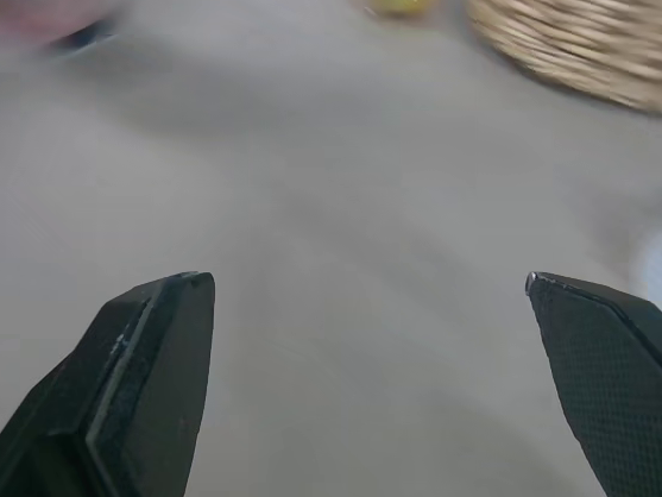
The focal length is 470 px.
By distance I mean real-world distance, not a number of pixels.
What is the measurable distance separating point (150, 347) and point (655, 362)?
70 mm

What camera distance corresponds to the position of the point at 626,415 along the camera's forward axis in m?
0.07

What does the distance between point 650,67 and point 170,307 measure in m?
0.32

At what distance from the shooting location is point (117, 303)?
2.88 inches

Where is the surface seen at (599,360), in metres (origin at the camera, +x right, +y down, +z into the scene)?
(0.044, 0.018, 0.076)

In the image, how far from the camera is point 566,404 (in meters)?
0.09

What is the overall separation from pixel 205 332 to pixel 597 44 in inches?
12.07

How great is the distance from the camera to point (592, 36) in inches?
11.22

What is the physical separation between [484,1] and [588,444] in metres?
0.35

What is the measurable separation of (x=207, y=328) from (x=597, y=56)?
1.000 feet

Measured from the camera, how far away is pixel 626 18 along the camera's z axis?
0.890 ft

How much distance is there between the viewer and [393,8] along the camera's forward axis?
1.188ft

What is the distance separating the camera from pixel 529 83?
0.31 m

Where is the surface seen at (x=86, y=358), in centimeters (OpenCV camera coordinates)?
(-3.3, 1.5, 6.2)

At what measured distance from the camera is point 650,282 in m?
0.19

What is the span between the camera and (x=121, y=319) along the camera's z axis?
69mm

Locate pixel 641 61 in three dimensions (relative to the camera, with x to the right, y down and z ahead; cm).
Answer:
(18.8, -11.3, 27.9)
